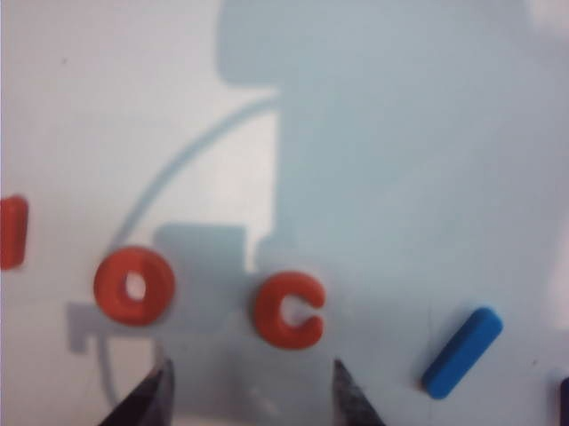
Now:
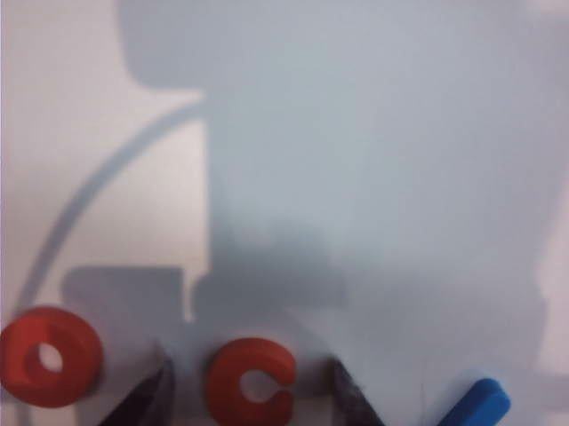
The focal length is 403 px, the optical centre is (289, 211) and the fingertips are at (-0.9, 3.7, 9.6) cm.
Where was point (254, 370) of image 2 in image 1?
[292, 293]
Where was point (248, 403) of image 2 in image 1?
[286, 326]
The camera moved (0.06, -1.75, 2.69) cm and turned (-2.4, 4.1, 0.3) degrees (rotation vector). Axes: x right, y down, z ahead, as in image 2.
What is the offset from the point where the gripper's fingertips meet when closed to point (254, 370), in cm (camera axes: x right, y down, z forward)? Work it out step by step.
Same point in image 1: (292, 293)
Lens distortion: small
Corrected for the turn = (292, 293) rotated by (2.4, -4.1, -0.3) degrees = (264, 276)
Disparity in y = 276 - 370 = -94 px
Pixels from centre = 276 - 211 = 65 px
Depth = (focal length × move down - pixels from centre × move ahead) / disparity = (403 × (-1.75) - 65 × 2.69) / (-94) = (-705.25 - 174.85) / (-94) = -880.1 / (-94) = 9.4 cm
Right of the camera = (x - centre x) × depth / focal length = (254 - 289) × 9.4 / 403 = -0.8 cm
Down from the camera = (y - centre y) × depth / focal length = (370 - 211) × 9.4 / 403 = 3.7 cm
From the fingertips = (right, down, depth) - fingertips = (-0.8, 3.7, 9.4) - (-0.9, 3.7, 9.6) = (0.1, 0.0, -0.2) cm
Between the fingers? yes
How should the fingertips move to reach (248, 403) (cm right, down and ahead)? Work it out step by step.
Same point in image 1: (286, 326)
Lens distortion: small
Corrected for the turn = (286, 326) rotated by (2.4, -4.1, -0.3) degrees = (258, 308)
Disparity in y = 308 - 403 = -95 px
Pixels from centre = 308 - 211 = 97 px
Depth = (focal length × move down - pixels from centre × move ahead) / disparity = (403 × (-1.75) - 97 × 2.69) / (-95) = (-705.25 - 260.93) / (-95) = -966.18 / (-95) = 10.2 cm
Right of the camera = (x - centre x) × depth / focal length = (248 - 289) × 10.2 / 403 = -1.0 cm
Down from the camera = (y - centre y) × depth / focal length = (403 - 211) × 10.2 / 403 = 4.9 cm
From the fingertips = (right, down, depth) - fingertips = (-1.0, 4.9, 10.2) - (-0.9, 3.7, 9.6) = (-0.1, 1.2, 0.6) cm
Between the fingers? maybe
